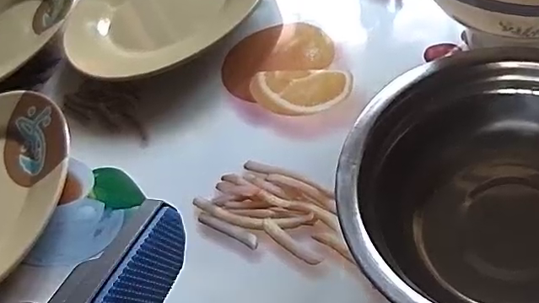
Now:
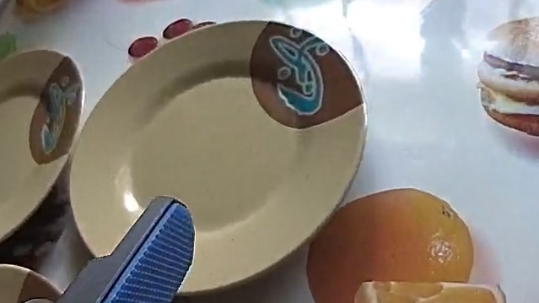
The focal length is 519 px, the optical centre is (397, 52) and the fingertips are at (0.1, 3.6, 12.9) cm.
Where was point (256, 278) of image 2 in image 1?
[185, 61]
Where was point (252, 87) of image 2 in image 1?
out of view
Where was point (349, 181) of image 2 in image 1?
[252, 10]
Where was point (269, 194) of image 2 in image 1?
[201, 27]
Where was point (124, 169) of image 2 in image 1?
[104, 27]
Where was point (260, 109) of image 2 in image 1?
out of view
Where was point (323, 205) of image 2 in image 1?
[232, 22]
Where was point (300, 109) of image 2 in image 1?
out of view
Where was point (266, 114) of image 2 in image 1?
out of view
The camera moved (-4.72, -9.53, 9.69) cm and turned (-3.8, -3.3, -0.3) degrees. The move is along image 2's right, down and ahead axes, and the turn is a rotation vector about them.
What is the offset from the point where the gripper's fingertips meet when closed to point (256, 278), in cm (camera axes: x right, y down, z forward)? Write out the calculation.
Match in image 1: (185, 61)
Lens distortion: too large to triangulate
Depth by eye ~ 17.2 cm
Right of the camera ~ -5.1 cm
Down from the camera ~ 8.3 cm
From the fingertips = (right, down, depth) - fingertips = (-5.1, 8.3, 17.2) - (0.1, 3.6, 12.9) = (-5.2, 4.7, 4.3) cm
Between the fingers? no
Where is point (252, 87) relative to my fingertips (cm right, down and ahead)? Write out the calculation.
Match in image 1: out of view, so can't triangulate
Depth by eye ~ 25.0 cm
Right of the camera ~ -7.2 cm
Down from the camera ~ 1.7 cm
From the fingertips = (right, down, depth) - fingertips = (-7.2, 1.7, 25.0) - (0.1, 3.6, 12.9) = (-7.3, -1.9, 12.1) cm
Between the fingers? no
